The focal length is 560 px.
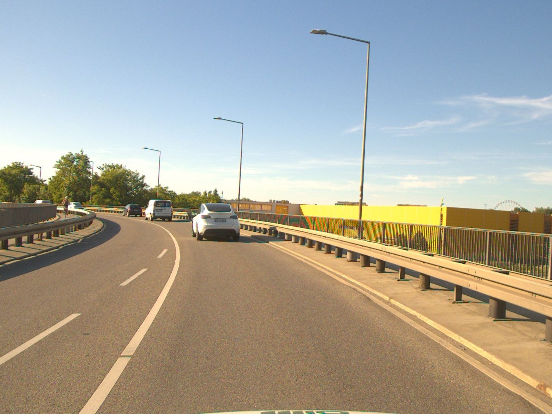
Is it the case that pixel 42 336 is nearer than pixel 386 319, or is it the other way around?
pixel 42 336

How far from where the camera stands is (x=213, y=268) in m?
13.7

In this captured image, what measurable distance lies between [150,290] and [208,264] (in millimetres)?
4679

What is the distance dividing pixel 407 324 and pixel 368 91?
60.1 ft

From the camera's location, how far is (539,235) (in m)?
11.4

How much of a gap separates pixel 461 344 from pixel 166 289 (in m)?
5.61

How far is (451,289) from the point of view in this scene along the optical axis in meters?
9.57

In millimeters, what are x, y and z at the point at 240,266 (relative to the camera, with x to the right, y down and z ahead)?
(-899, 1435, 14162)

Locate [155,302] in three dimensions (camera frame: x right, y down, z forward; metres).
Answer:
(-1.88, 1.42, 8.66)

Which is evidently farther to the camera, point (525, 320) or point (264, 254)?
point (264, 254)

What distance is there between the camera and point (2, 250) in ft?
53.9

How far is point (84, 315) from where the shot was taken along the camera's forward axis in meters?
7.60

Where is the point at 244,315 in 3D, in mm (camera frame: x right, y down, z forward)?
(-437, 1416, 7603)

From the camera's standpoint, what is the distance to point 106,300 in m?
8.76

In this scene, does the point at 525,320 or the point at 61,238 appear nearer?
the point at 525,320

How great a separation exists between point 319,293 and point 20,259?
9.41m

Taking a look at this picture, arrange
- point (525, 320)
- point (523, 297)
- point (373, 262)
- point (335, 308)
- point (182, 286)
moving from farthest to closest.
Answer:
point (373, 262) → point (182, 286) → point (335, 308) → point (525, 320) → point (523, 297)

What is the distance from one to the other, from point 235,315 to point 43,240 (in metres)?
15.1

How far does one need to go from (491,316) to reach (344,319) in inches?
75.2

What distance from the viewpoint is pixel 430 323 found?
24.1 ft

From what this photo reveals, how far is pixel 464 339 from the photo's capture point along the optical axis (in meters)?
6.47

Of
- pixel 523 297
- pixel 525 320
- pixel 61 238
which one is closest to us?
pixel 523 297

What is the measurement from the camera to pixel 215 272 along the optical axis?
12860 millimetres
